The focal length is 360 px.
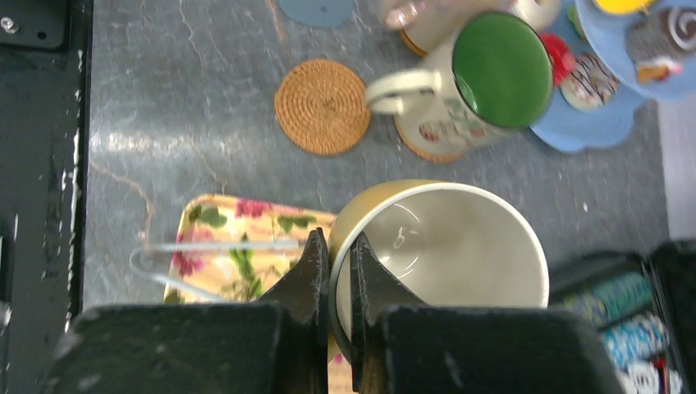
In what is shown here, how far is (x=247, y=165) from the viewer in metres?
0.34

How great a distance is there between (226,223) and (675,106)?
628mm

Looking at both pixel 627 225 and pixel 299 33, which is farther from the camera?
pixel 627 225

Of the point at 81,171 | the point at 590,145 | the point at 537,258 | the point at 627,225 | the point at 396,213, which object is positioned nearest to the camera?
the point at 537,258

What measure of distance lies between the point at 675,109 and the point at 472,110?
0.44m

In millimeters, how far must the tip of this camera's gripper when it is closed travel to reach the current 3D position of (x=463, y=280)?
64

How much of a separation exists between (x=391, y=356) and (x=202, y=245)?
31.3cm

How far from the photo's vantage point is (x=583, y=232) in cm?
44.7

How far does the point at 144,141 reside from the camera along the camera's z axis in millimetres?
313

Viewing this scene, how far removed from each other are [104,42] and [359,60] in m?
0.24

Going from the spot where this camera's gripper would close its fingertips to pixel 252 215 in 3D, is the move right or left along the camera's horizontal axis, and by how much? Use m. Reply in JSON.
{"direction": "left", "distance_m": 0.086}

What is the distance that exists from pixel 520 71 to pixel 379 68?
5.56 inches

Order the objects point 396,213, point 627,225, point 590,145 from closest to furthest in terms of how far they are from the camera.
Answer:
point 396,213, point 590,145, point 627,225

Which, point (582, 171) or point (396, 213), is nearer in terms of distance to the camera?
point (396, 213)

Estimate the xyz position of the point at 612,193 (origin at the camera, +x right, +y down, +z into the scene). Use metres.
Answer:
(0.354, -0.006, 0.467)

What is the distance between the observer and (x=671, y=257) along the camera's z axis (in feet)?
1.28

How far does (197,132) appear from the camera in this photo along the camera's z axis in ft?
1.07

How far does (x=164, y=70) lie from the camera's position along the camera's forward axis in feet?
1.06

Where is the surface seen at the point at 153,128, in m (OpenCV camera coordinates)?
(-0.173, -0.062, 0.316)

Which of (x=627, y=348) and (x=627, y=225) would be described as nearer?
(x=627, y=348)

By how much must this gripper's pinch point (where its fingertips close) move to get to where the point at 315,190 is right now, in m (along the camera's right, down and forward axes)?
(-0.029, -0.024, 0.204)

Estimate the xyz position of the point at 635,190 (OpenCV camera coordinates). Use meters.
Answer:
(0.395, -0.011, 0.479)

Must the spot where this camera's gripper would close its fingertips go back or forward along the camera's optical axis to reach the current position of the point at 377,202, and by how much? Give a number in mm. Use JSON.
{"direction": "back", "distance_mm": 24}

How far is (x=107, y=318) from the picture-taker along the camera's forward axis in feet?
0.11

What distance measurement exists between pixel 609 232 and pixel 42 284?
615 mm

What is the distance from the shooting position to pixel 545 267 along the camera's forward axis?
0.427 feet

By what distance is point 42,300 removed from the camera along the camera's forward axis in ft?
0.93
